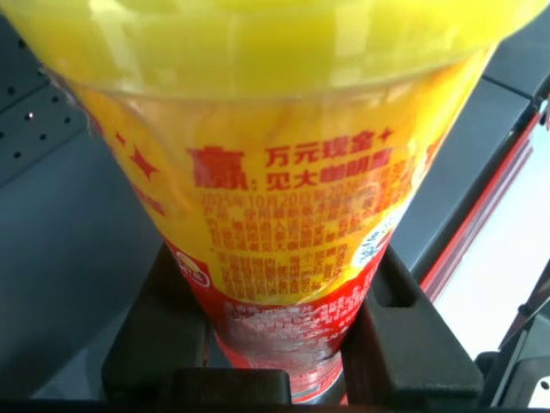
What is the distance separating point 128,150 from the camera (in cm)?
4.6

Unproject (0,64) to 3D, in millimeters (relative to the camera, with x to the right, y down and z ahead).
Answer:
(-189, -98, 239)

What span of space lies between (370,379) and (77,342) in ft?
0.70

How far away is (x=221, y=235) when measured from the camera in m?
0.05

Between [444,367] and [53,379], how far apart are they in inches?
9.11

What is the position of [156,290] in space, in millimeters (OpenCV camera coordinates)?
(-28, 20, 85)

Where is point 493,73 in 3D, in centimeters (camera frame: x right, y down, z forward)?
(20.8, -12.7, 38.0)

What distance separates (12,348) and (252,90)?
0.27 m

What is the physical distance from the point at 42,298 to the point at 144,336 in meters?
0.21

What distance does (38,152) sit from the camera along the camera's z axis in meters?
0.29

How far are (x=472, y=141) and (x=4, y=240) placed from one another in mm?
383

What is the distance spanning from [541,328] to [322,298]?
42.6cm

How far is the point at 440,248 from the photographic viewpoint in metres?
0.27

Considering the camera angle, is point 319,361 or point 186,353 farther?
point 319,361

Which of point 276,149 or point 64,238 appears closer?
point 276,149

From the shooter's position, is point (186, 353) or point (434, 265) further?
point (434, 265)

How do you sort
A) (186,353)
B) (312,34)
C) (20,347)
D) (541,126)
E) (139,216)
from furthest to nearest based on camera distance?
(541,126), (139,216), (20,347), (186,353), (312,34)

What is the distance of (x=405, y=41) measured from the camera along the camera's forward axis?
3.6 cm

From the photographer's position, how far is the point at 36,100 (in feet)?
0.89

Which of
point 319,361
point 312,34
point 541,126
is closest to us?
point 312,34

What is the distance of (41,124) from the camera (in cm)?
28.5

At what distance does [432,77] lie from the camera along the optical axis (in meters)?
0.04

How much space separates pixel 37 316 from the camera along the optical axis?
23.2 cm
